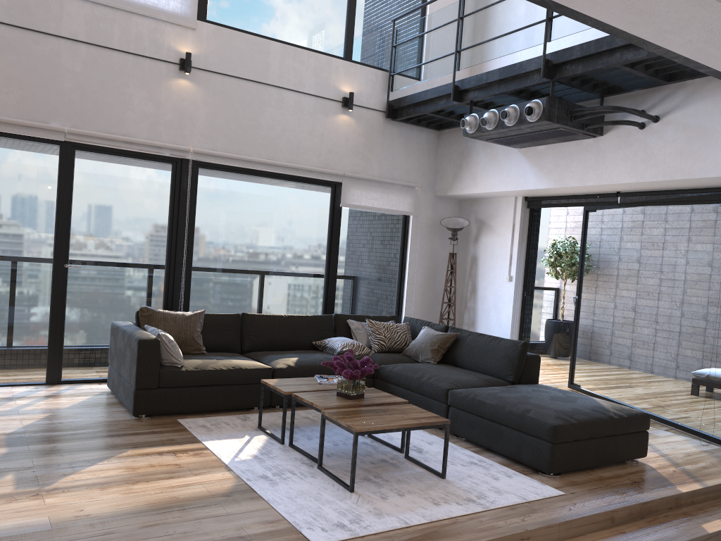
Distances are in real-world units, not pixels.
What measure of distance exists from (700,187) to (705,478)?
234 centimetres

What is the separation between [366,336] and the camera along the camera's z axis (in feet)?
19.8

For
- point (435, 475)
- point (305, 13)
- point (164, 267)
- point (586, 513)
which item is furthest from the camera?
point (305, 13)

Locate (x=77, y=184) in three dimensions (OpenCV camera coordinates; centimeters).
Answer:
(-240, -81, 530)

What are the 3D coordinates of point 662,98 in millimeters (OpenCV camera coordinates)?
(2371, -1423, 4907)

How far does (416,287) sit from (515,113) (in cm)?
257

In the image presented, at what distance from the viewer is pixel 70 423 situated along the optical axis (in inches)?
166

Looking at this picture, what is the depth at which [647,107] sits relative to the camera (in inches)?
197

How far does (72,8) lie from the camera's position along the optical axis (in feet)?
16.8

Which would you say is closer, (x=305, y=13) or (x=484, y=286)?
(x=305, y=13)

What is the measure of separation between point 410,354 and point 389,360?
27 cm

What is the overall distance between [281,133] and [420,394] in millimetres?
2938

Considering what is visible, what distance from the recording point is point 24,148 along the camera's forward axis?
5059 mm

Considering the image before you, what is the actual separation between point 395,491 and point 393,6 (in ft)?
17.7

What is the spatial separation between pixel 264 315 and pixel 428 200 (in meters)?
2.55

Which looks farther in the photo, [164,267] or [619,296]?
[619,296]

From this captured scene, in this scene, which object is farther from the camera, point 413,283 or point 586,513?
point 413,283

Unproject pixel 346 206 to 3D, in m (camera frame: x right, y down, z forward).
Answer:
(-0.15, -0.78, 6.62)

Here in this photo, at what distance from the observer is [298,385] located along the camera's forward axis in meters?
4.31

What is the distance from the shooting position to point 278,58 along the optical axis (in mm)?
6102

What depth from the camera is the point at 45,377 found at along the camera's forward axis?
526 centimetres

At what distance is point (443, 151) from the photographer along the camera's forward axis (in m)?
7.14

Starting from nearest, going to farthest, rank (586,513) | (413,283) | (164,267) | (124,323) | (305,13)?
(586,513) < (124,323) < (164,267) < (305,13) < (413,283)
